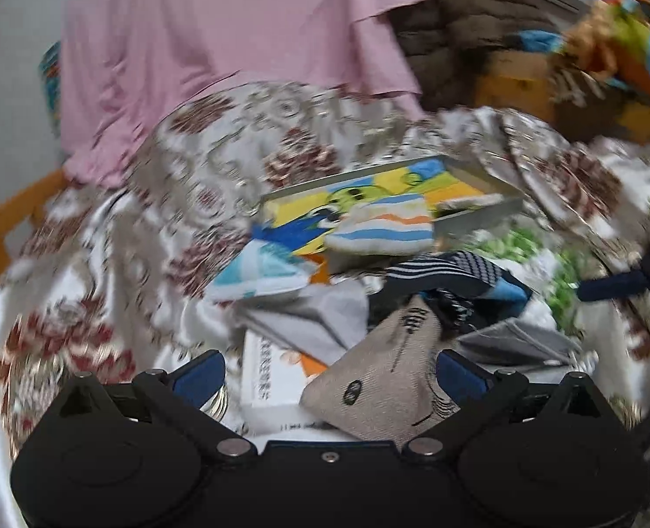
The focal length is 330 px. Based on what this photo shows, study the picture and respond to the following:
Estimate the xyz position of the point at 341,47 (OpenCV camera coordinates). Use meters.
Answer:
(0.050, -0.715, 0.908)

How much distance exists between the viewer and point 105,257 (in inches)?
11.08

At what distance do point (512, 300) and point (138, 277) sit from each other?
1.220 ft

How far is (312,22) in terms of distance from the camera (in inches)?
35.88

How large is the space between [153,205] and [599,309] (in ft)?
2.247

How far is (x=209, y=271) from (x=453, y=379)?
34.3 centimetres

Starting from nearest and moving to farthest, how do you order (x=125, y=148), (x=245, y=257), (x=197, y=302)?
(x=245, y=257) < (x=197, y=302) < (x=125, y=148)

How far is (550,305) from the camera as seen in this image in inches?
9.06

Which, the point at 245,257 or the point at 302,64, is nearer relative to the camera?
the point at 245,257

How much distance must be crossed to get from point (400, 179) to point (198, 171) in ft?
1.240

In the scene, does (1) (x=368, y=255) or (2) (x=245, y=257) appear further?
(1) (x=368, y=255)

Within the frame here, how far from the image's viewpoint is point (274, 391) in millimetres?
193

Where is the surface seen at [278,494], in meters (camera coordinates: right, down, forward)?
(-0.008, 0.040, 0.046)

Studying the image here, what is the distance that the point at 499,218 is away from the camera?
0.370 metres

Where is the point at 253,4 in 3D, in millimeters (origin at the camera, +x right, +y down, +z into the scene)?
(-247, -877, 827)

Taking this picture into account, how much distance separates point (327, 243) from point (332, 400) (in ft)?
0.655

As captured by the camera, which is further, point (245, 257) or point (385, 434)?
point (245, 257)

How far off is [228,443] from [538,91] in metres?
0.815

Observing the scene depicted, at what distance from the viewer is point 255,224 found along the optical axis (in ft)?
1.629

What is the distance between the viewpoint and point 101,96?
2.680 ft

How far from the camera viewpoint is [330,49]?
94.1 cm

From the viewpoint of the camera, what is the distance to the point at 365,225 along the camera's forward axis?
0.351 metres

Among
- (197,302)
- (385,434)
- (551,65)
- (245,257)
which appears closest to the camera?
(385,434)
